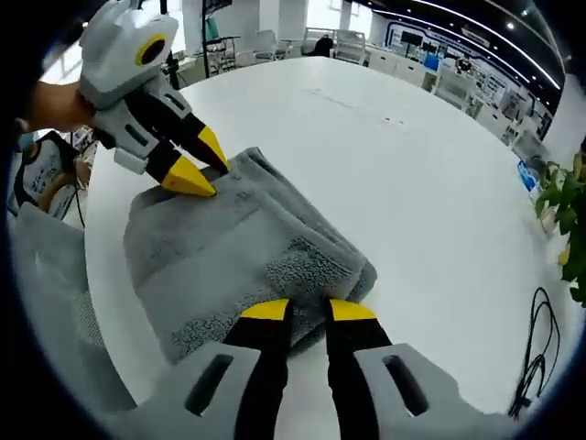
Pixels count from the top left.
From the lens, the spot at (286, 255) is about 0.127 m away.
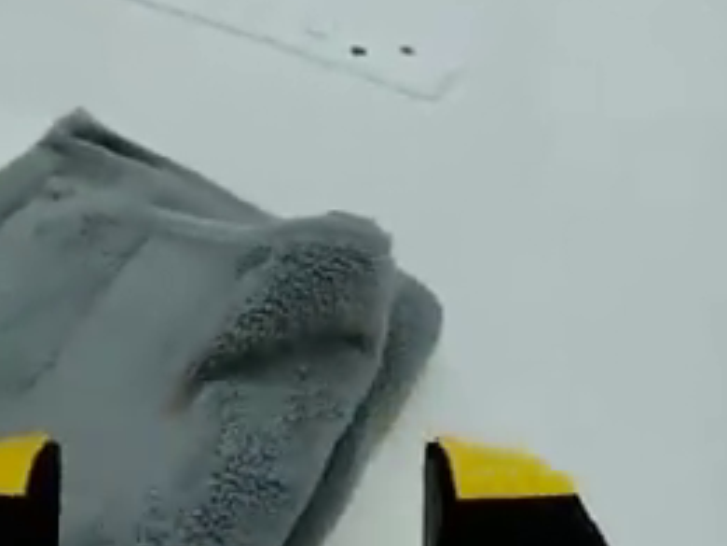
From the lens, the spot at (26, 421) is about 0.170 m away.
